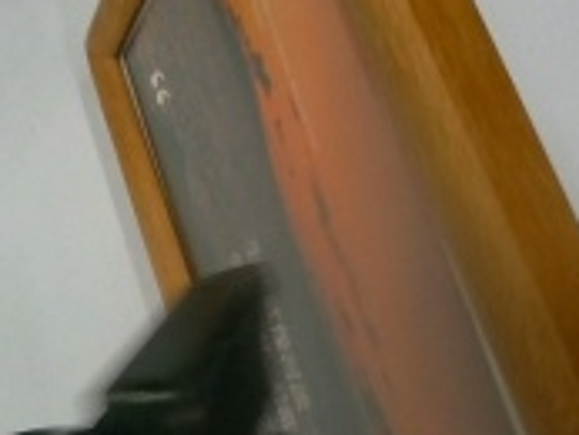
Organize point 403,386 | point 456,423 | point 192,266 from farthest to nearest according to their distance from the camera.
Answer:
point 192,266 > point 403,386 > point 456,423

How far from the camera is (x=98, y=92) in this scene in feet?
0.77

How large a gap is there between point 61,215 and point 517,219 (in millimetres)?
162

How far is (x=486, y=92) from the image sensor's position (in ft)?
0.34

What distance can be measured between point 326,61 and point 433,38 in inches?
1.30

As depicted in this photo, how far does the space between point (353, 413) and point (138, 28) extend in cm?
12.7

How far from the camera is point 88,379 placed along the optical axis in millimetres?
210

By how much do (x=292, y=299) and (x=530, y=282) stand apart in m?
0.07

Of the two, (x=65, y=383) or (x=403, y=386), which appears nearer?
(x=403, y=386)

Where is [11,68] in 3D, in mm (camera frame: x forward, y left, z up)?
(245, 84, 45)

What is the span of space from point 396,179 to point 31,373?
0.13 m

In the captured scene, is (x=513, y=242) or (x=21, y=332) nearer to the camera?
(x=513, y=242)

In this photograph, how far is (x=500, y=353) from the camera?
0.10 meters

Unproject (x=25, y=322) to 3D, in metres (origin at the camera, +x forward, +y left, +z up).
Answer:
(0.215, 0.073, -0.030)

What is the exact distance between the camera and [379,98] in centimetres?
12.2

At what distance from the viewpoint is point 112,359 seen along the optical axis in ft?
0.70

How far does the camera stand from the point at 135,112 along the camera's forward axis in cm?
22.3

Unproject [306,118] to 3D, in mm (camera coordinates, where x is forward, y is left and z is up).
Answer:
(146, -4, 19)

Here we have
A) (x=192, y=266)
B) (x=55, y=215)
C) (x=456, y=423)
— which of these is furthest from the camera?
(x=55, y=215)

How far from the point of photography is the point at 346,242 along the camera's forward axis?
13.9cm

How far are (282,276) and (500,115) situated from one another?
7.3 cm

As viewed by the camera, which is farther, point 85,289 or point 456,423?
point 85,289

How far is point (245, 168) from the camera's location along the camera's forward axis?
171 millimetres
